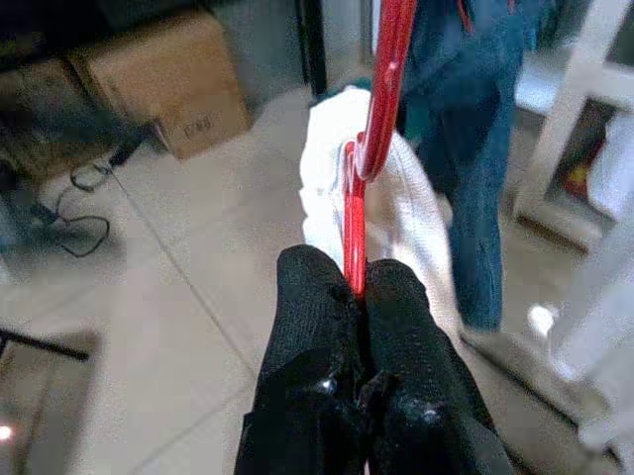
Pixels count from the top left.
In this image, is point (x=230, y=420) over 150 cm away from the camera?
no
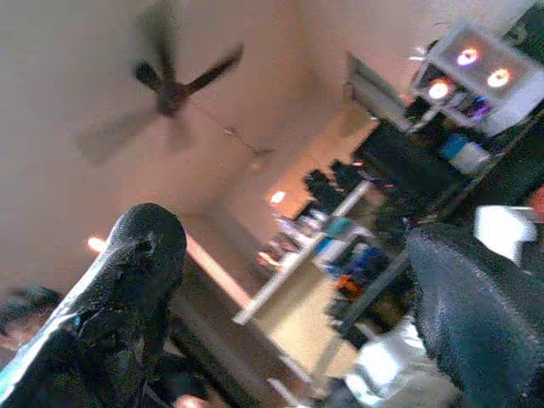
In this image, is point (x=105, y=269) over 3.5 cm away from the camera?
yes
